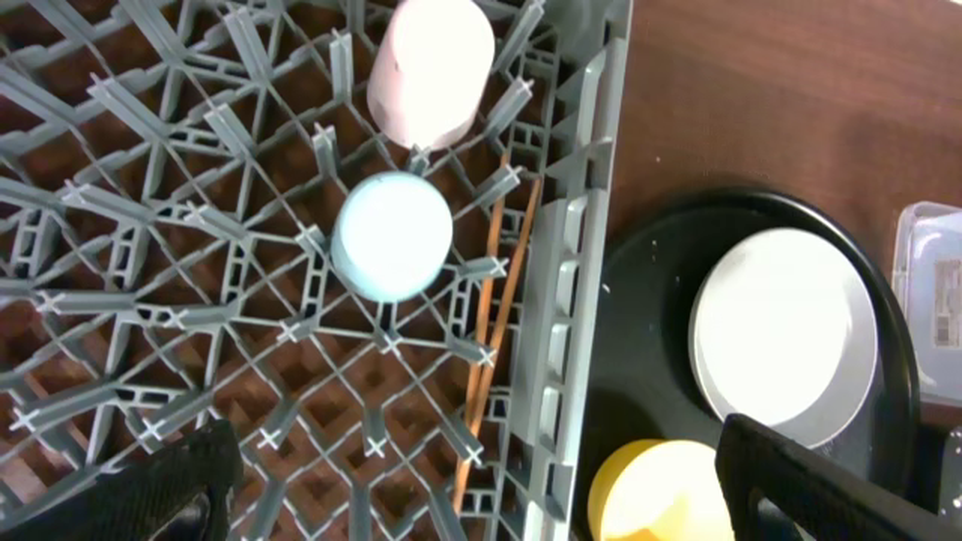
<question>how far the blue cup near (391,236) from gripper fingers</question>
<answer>I estimate 16.5 centimeters.</answer>
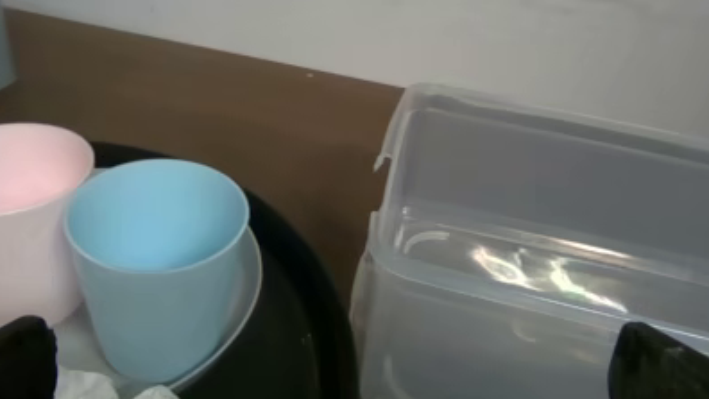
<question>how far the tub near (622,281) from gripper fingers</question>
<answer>I estimate 36.4 centimeters.</answer>
